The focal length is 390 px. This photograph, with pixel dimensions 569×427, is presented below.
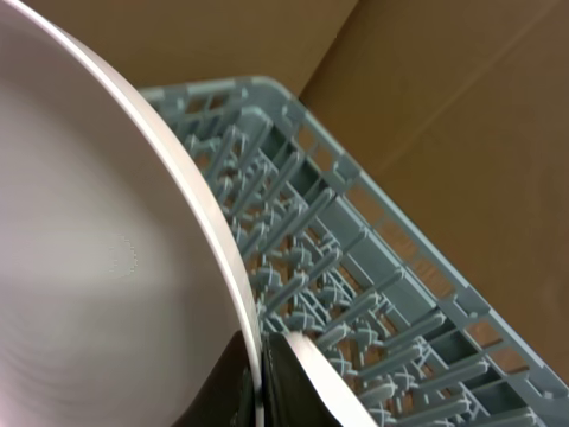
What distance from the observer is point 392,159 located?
0.60m

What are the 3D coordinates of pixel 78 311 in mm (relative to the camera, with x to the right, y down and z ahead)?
(-63, 30, 114)

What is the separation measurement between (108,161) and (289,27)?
444 millimetres

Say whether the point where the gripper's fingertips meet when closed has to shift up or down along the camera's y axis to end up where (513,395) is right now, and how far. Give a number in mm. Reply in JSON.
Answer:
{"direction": "down", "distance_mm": 146}

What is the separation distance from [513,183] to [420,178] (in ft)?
0.39

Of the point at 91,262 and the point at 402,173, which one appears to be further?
the point at 402,173

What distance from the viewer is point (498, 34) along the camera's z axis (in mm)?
462

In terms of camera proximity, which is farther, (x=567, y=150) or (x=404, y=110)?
(x=404, y=110)

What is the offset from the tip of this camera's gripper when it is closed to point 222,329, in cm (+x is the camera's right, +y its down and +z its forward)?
(-1.0, -0.3, 0.8)

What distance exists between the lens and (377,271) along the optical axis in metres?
0.44

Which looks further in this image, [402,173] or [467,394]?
[402,173]

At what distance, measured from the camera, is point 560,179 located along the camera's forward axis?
466 mm

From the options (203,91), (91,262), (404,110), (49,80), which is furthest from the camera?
(404,110)

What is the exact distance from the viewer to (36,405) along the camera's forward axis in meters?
0.12

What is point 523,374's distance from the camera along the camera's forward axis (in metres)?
0.38

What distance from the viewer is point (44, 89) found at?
0.288ft

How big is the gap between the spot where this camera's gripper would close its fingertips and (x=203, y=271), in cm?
2.4

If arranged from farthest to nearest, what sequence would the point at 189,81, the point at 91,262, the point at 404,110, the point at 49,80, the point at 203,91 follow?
the point at 404,110 → the point at 189,81 → the point at 203,91 → the point at 91,262 → the point at 49,80

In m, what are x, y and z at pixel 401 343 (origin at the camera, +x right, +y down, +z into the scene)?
(0.125, 0.140, 0.423)

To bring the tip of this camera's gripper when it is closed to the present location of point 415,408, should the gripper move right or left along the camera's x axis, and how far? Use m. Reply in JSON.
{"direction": "right", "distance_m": 0.137}

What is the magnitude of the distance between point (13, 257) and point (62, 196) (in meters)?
0.03

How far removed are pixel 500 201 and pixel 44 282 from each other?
1.756 ft

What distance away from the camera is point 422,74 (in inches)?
20.93

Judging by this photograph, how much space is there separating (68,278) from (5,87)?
0.06m

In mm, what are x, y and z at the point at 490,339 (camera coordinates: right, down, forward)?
(203, 125, 394)

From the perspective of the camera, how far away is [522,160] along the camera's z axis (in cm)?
48.5

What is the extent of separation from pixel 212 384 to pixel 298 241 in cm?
39.4
